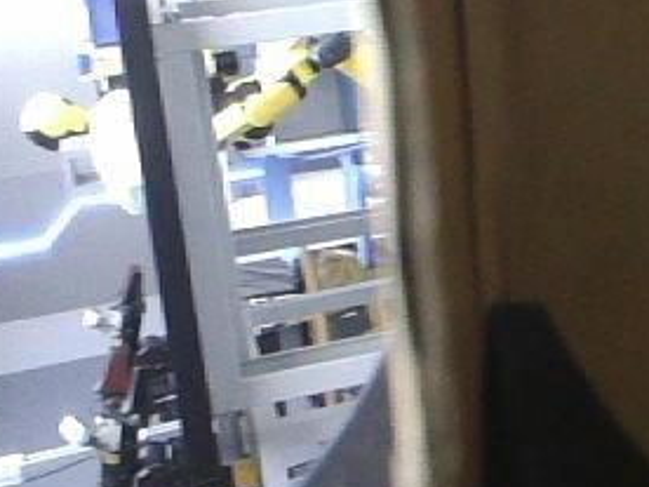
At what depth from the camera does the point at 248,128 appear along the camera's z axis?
11.860 feet

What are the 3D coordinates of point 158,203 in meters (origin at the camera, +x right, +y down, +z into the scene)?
(-0.244, -0.062, 1.780)

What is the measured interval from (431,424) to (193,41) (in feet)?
5.55

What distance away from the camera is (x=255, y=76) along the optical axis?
3.58 meters

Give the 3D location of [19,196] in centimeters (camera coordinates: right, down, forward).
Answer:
(-167.1, -27.9, 674.6)

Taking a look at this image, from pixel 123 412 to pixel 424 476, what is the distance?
201.4 cm

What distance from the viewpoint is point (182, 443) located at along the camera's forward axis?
1.91m

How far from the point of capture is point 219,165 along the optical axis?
182.0 centimetres

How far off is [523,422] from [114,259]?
707.9 centimetres

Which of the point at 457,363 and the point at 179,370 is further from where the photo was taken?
the point at 179,370

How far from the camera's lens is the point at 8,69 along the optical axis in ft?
21.20

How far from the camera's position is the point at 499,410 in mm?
99

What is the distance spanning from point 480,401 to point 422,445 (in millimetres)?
14

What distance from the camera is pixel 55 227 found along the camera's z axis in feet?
22.50

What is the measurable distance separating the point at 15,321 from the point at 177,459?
514.6 centimetres

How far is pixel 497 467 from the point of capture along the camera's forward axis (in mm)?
98

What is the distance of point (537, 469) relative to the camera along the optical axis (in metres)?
0.09

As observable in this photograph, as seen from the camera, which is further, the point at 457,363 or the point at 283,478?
the point at 283,478

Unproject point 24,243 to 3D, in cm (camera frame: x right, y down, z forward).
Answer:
(-166.7, -2.1, 688.1)

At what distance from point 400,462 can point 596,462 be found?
0.01 metres
